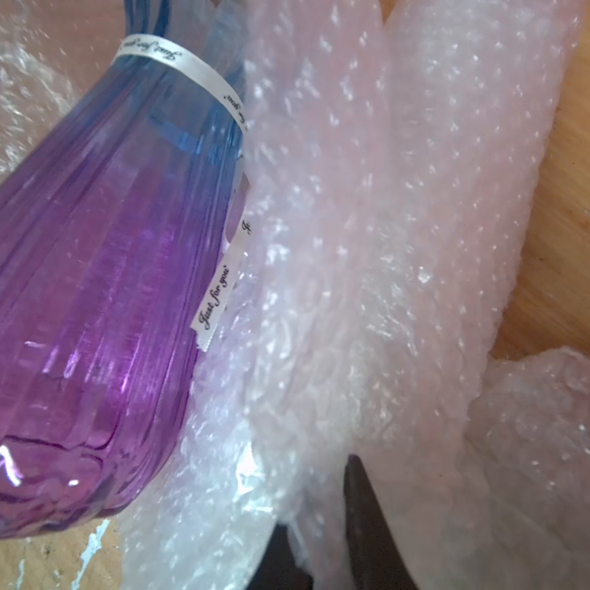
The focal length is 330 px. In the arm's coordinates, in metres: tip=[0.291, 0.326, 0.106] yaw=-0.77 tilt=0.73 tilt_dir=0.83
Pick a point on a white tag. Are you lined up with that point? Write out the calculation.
White tag: at (202, 320)
Spot straight below the gripper: (339, 433)
Gap right in the picture ~ -0.049 m
Gap up in the picture ~ 0.045 m
Picture right, in the arm's axes = (cos(yaw), sin(yaw)) = (cos(-0.77), sin(-0.77)) = (0.718, -0.696)
Picture up, in the arm's axes = (-sin(yaw), cos(yaw)) = (0.696, 0.718)
Move = gap right * picture right + gap up * picture up = -0.049 * (0.718, -0.696) + 0.045 * (0.696, 0.718) = (-0.004, 0.066) m
Target = tip + move = (0.291, 0.326) + (-0.004, 0.066) = (0.287, 0.392) m
Length of the move = sqrt((-0.004)**2 + 0.066**2) = 0.066 m
Lined up (within 0.02 m)? 0.066 >= 0.02, so no
